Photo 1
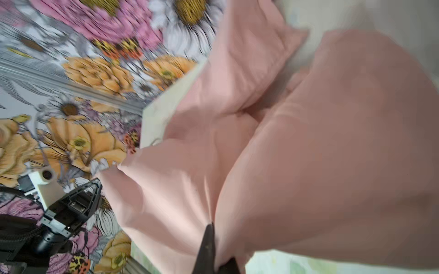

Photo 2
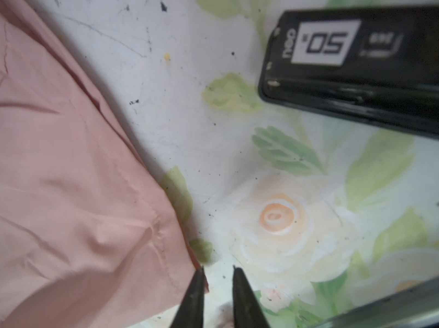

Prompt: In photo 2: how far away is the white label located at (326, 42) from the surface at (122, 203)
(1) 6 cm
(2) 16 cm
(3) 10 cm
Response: 2

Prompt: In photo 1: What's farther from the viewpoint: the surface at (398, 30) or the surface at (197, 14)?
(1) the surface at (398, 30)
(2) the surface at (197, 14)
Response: 2

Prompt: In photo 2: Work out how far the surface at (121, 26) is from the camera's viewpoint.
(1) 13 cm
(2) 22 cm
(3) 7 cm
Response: 1

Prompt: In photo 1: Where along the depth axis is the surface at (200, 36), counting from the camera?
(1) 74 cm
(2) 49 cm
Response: 2

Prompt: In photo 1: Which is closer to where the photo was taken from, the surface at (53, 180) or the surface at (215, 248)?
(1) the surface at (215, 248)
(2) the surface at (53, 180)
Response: 1

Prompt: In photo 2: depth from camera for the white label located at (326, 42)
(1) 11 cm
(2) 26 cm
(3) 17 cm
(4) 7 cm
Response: 4

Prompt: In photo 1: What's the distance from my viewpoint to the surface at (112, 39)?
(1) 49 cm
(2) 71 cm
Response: 1

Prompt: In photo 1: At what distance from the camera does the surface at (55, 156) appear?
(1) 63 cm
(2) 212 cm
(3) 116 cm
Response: 1

